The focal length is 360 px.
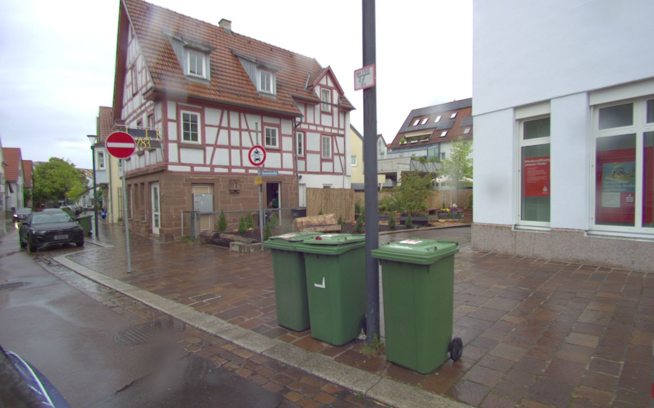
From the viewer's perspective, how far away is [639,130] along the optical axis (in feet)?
21.6

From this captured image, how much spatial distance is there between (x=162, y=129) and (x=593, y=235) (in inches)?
527

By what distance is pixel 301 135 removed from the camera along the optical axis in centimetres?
1969

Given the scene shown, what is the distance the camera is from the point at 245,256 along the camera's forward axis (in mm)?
9502

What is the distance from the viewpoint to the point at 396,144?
165ft

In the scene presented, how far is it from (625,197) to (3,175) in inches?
2719

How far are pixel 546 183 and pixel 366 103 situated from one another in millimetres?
6345

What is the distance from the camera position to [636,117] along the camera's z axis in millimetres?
6640

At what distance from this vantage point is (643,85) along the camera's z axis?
20.5 ft

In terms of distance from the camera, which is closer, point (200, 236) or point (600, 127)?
point (600, 127)

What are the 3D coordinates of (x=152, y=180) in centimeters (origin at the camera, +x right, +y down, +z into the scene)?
(-725, -97, 1464)

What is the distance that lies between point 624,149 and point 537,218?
77.7 inches

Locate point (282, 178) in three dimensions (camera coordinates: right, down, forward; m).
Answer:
(-2.18, -1.21, 17.21)

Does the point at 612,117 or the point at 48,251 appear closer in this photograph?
the point at 612,117

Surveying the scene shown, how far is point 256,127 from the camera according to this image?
1626cm

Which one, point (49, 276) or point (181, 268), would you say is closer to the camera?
point (49, 276)

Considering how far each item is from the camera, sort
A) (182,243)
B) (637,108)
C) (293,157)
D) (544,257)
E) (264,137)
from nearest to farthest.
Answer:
(637,108)
(544,257)
(182,243)
(264,137)
(293,157)

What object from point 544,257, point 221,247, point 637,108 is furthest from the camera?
point 221,247

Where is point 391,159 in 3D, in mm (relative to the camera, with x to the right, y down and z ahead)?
(7460, -5077, 41959)

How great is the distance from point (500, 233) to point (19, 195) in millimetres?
78476

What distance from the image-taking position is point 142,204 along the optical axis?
16614 millimetres

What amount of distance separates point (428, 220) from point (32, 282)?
14.7 meters

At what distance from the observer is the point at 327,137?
2121cm
